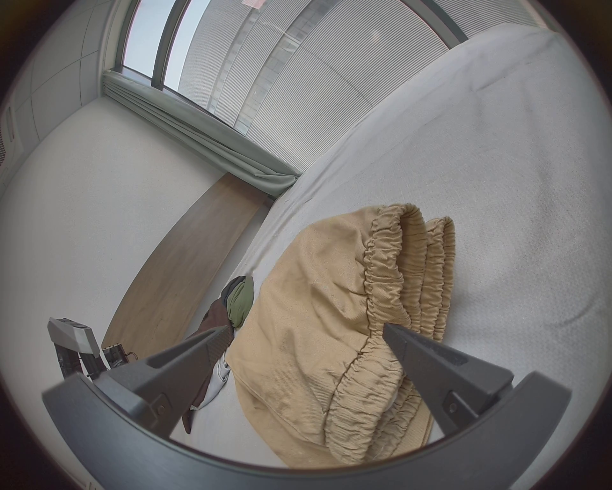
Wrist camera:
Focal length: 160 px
<question>Does the spot at 397,114 lie farther from the camera than the spot at 242,196?</question>
<answer>No.</answer>
<question>When you look at this photo, can you tell me which of the two, the spot at 267,152 or the spot at 302,255, is positioned farther away from the camera that took it?</question>
<answer>The spot at 267,152.</answer>
<question>Depth reading at the spot at 155,213 in mm?</question>
<answer>838 mm.</answer>
